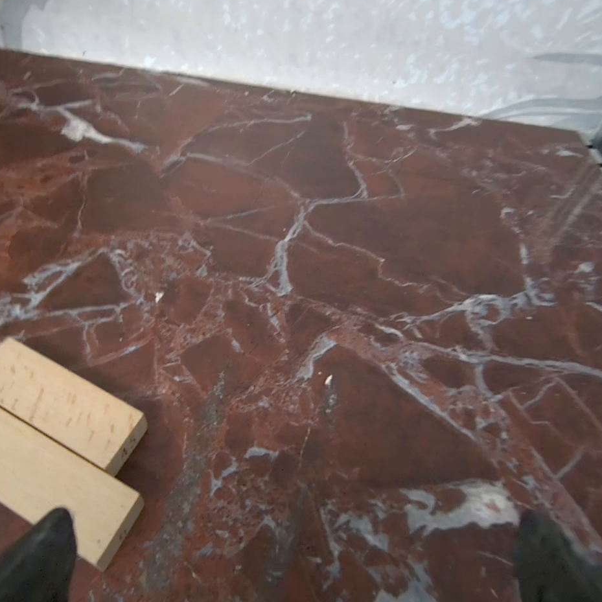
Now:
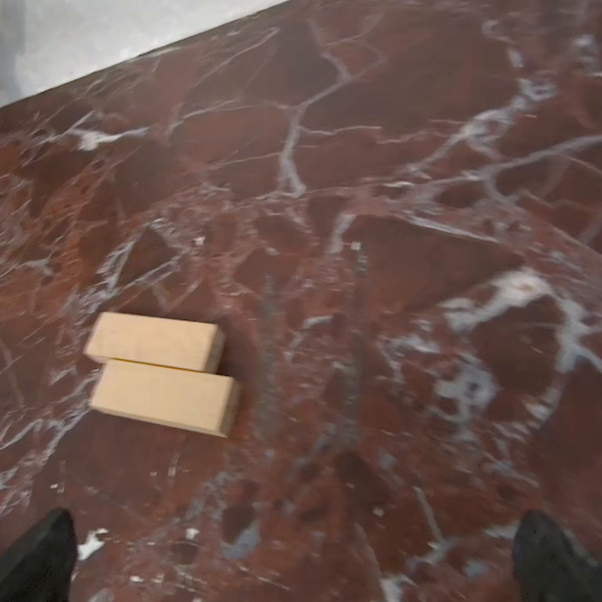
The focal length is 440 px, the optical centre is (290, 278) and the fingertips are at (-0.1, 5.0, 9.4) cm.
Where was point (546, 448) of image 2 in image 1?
out of view
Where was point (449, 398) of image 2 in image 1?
out of view
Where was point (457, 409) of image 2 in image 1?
out of view
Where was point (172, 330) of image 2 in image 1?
[87, 398]
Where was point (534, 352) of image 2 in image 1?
[490, 594]
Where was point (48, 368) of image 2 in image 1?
out of view
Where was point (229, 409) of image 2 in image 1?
[119, 534]
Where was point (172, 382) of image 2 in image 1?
[60, 468]
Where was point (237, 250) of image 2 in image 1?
[196, 327]
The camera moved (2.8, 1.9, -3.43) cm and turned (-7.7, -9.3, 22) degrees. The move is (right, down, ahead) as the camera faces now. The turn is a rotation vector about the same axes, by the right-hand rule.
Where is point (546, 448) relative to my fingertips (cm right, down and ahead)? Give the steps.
Match in image 1: out of view, so can't triangulate
Depth ≈ 18.2 cm
Right of the camera ≈ 10.6 cm
Down from the camera ≈ 6.6 cm
From the fingertips = (right, down, depth) - fingertips = (10.6, 6.6, 18.2) - (-0.1, 5.0, 9.4) = (10.7, 1.6, 8.8) cm
If I closed now, would that point be between the fingertips? no
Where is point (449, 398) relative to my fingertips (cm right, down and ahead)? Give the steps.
Match in image 1: out of view, so can't triangulate
Depth ≈ 20.2 cm
Right of the camera ≈ 7.3 cm
Down from the camera ≈ 5.1 cm
From the fingertips = (right, down, depth) - fingertips = (7.3, 5.1, 20.2) - (-0.1, 5.0, 9.4) = (7.4, 0.1, 10.8) cm
If I closed now, would that point be between the fingertips? no
